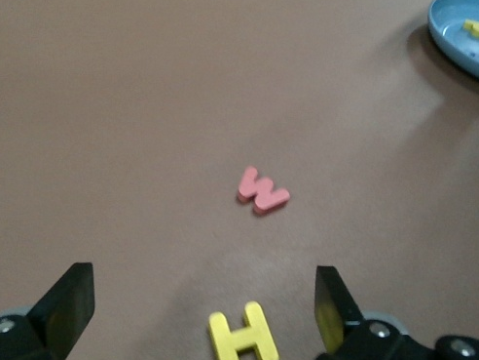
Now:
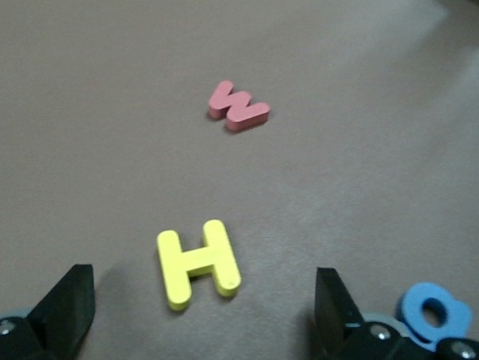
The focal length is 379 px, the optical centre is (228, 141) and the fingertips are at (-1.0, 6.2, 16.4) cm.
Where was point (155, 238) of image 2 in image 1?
[207, 320]
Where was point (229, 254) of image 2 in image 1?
[267, 333]
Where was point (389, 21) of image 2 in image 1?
[385, 101]
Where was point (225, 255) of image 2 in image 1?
[264, 334]
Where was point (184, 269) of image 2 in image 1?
[233, 347]
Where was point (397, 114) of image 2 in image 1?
[399, 198]
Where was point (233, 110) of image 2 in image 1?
[259, 196]
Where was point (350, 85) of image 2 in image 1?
[357, 169]
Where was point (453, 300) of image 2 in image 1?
out of view
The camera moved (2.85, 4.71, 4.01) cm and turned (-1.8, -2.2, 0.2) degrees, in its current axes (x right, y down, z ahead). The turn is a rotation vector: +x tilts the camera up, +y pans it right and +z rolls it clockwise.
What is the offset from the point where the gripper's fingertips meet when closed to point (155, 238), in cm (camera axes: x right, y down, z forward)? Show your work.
In image 1: (207, 320)
Lens distortion: small
Without the rotation = (207, 320) rotated by (1.8, 2.2, -0.2) degrees = (222, 305)
Disparity in x = 222 - 155 = 67 px
Pixels from centre = 222 - 228 = -6 px
Depth = (focal length * move right - pixels from centre * move ahead) / disparity = (379 * 2.85 - (-6) * 4.01) / 67 = (1080.15 - (-24.06)) / 67 = 1104.21 / 67 = 16.5 cm
Right of the camera = (x - centre x) * depth / focal length = (155 - 228) * 16.5 / 379 = -3.2 cm
Down from the camera = (y - centre y) * depth / focal length = (238 - 141) * 16.5 / 379 = 4.2 cm
Offset = (right, down, depth) - fingertips = (-3.2, 4.2, 16.5) - (-1.0, 6.2, 16.4) = (-2.2, -2.0, 0.1) cm
Would the fingertips close on that exact spot? no
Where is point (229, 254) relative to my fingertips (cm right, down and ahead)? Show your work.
In image 1: (267, 333)
Lens distortion: small
Without the rotation = (267, 333) rotated by (1.8, 2.2, -0.2) degrees = (282, 319)
Disparity in y = 319 - 254 = 65 px
Pixels from centre = 319 - 141 = 178 px
Depth = (focal length * move down - pixels from centre * move ahead) / disparity = (379 * 4.71 - 178 * 4.01) / 65 = (1785.09 - 713.78) / 65 = 1071.31 / 65 = 16.5 cm
Right of the camera = (x - centre x) * depth / focal length = (229 - 228) * 16.5 / 379 = 0.0 cm
Down from the camera = (y - centre y) * depth / focal length = (254 - 141) * 16.5 / 379 = 4.9 cm
Offset = (right, down, depth) - fingertips = (0.0, 4.9, 16.5) - (-1.0, 6.2, 16.4) = (1.0, -1.3, 0.1) cm
Would the fingertips close on that exact spot? maybe
